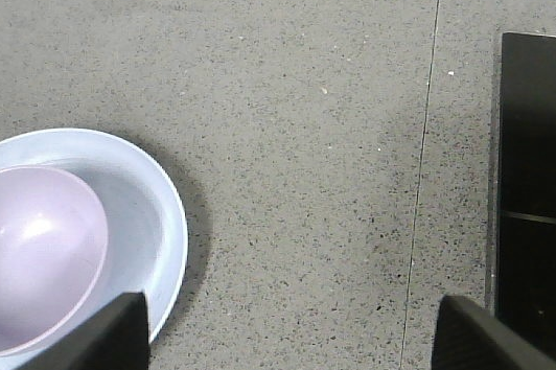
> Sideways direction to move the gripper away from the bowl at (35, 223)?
Right.
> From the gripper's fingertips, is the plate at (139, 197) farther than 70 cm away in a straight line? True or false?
False.
